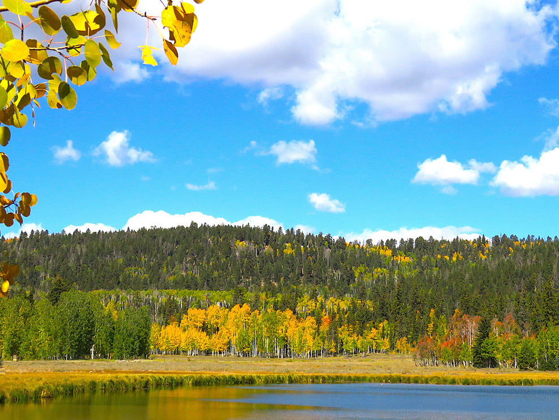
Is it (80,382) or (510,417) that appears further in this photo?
(80,382)

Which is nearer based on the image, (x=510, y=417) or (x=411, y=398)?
(x=510, y=417)

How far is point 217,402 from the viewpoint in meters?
60.0

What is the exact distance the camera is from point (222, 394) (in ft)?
231

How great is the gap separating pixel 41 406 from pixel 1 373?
31234 mm

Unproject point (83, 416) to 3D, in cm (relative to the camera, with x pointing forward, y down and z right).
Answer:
(4654, 1557, -1486)

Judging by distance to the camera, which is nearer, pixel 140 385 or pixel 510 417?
pixel 510 417

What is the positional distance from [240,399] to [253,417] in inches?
617

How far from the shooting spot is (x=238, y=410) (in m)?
53.5

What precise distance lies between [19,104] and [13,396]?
60.8m

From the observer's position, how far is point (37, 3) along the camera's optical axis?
77.9 inches

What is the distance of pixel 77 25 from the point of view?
6.89 ft

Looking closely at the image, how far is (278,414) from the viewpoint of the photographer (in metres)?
51.1

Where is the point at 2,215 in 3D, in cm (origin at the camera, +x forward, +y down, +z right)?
(337, 3, -155)

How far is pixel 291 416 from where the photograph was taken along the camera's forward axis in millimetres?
49661

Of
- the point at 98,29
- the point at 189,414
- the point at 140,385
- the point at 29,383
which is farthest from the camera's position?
the point at 140,385

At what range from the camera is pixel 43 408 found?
50.6m

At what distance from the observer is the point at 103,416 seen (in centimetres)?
4633

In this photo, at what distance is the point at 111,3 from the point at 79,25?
144 millimetres

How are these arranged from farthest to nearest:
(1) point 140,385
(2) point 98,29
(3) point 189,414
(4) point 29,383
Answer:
(1) point 140,385, (4) point 29,383, (3) point 189,414, (2) point 98,29

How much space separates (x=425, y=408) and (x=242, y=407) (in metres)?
17.4

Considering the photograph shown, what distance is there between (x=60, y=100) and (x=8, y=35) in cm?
33

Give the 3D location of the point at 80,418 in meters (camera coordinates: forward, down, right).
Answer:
(45.20, 15.29, -14.63)
